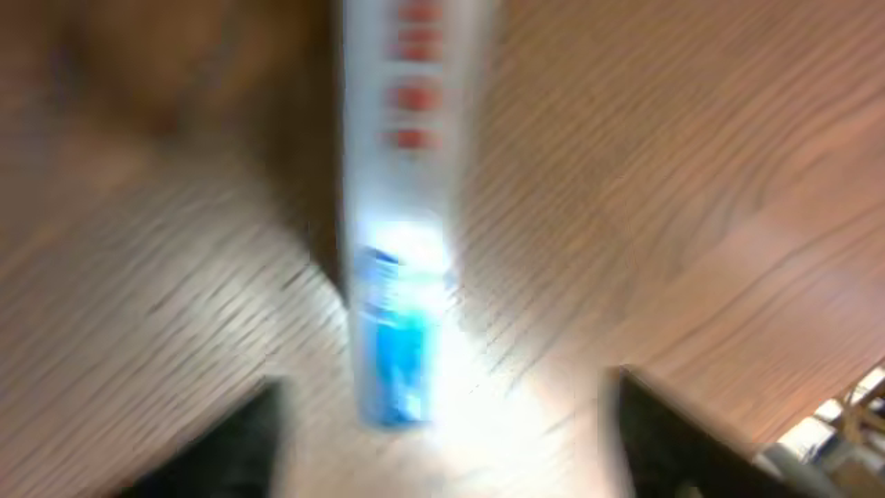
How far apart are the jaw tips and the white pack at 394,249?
approximately 5.0 cm
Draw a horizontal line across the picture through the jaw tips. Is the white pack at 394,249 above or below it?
above
